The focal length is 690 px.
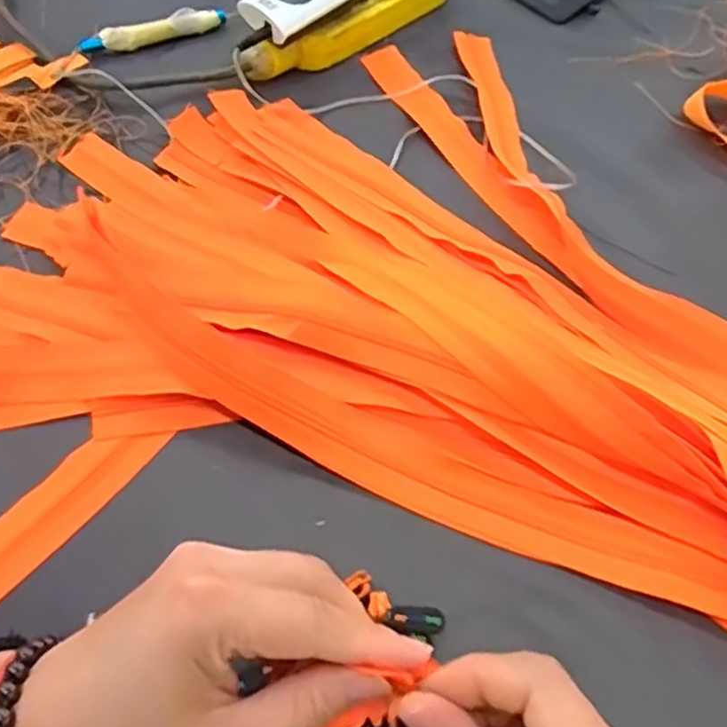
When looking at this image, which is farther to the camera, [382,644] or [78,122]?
[78,122]

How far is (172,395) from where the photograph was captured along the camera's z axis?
0.38m

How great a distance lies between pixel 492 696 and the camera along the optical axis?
242mm

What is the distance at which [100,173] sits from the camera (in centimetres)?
47.3

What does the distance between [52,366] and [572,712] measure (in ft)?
1.00

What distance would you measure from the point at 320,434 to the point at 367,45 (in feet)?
1.18

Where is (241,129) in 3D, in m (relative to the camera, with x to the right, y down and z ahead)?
(-0.091, -0.173, 0.496)

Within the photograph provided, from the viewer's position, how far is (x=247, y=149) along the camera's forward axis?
1.609 ft

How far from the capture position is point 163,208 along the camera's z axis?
451 millimetres

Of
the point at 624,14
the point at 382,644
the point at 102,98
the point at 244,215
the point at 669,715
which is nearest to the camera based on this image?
the point at 382,644

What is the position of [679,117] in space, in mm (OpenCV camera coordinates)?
(250, -196, 552)

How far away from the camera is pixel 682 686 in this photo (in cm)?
34.6

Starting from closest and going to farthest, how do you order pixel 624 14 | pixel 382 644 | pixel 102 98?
1. pixel 382 644
2. pixel 102 98
3. pixel 624 14

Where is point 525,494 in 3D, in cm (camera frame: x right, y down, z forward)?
(8.4, 6.8, 37.9)

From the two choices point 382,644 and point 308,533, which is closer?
point 382,644

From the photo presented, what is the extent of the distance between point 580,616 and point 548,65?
43.4 cm

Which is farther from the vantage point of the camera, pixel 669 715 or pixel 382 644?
pixel 669 715

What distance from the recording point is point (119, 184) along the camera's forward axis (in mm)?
467

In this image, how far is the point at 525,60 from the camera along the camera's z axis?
1.875 ft

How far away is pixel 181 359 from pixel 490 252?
20.9cm

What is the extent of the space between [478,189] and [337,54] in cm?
17.6

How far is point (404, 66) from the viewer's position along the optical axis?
1.820ft

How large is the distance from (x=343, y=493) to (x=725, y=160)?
39.1 centimetres
